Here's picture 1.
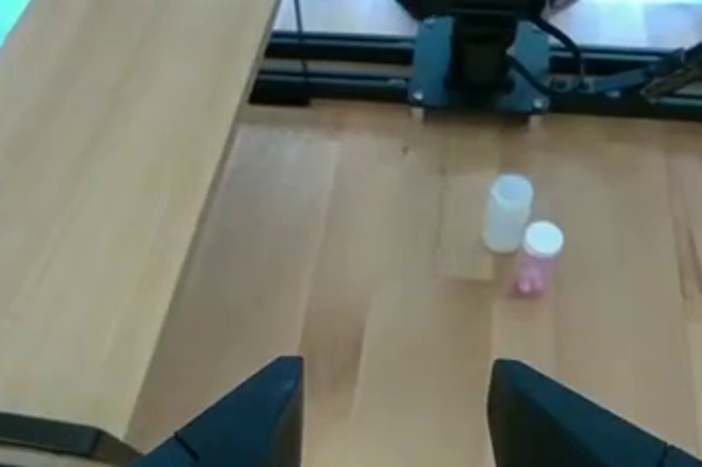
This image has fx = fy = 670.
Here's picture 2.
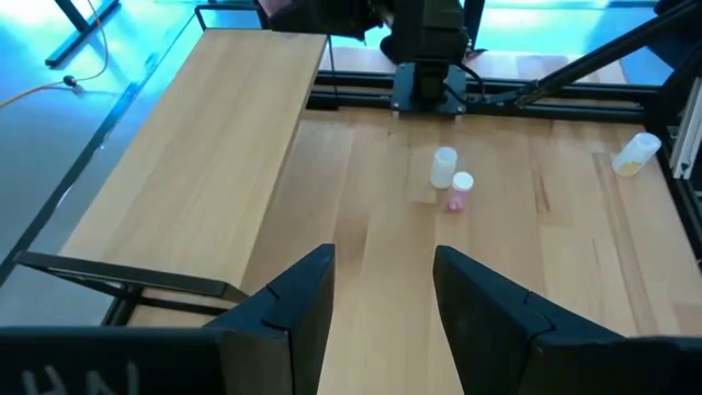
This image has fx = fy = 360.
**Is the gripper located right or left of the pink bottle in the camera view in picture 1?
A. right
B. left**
B. left

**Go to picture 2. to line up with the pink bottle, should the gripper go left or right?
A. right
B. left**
A. right

